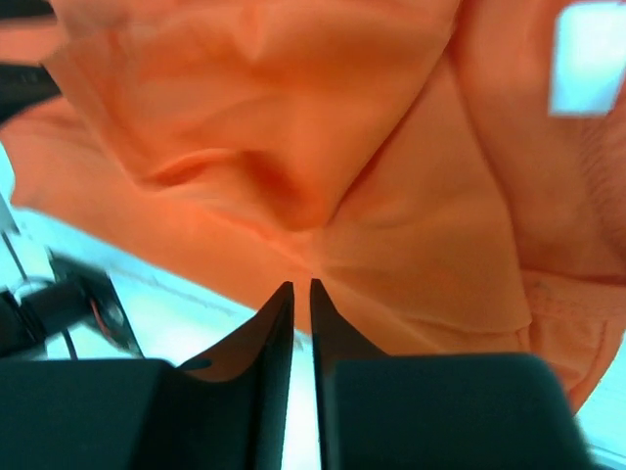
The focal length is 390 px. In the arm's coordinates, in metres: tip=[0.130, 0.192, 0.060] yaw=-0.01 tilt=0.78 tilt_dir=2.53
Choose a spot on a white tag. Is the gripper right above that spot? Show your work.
White tag: pixel (590, 48)
Going straight down, the gripper lands at: (346, 257)
Error right in the picture ≈ 0.069 m
Error up in the picture ≈ 0.083 m
Picture right, in the arm's axes = (cos(yaw), sin(yaw)) = (cos(-0.01), sin(-0.01)) = (1.000, -0.010)
Picture up, in the arm's axes = (-sin(yaw), cos(yaw)) = (0.010, 1.000)
Move = error right × picture right + error up × picture up = 0.069 × (1.000, -0.010) + 0.083 × (0.010, 1.000) = (0.070, 0.082) m
Goal = tip + move = (0.130, 0.192) + (0.070, 0.082) = (0.200, 0.274) m
Length of the move = √(0.070² + 0.082²) = 0.108 m
Lined up (within 0.02 m)? 0.108 ≥ 0.02, so no
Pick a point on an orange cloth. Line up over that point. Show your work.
Orange cloth: pixel (366, 146)
Going straight down, the gripper lands at: (346, 257)
Error right in the picture ≈ 0.007 m
Error up in the picture ≈ 0.050 m
Picture right, in the arm's axes = (cos(yaw), sin(yaw)) = (cos(-0.01), sin(-0.01)) = (1.000, -0.010)
Picture up, in the arm's axes = (-sin(yaw), cos(yaw)) = (0.010, 1.000)
Move = error right × picture right + error up × picture up = 0.007 × (1.000, -0.010) + 0.050 × (0.010, 1.000) = (0.007, 0.050) m
Goal = tip + move = (0.130, 0.192) + (0.007, 0.050) = (0.137, 0.242) m
Length of the move = √(0.007² + 0.050²) = 0.050 m
Lined up already (within 0.02 m)? 0.050 ≥ 0.02, so no
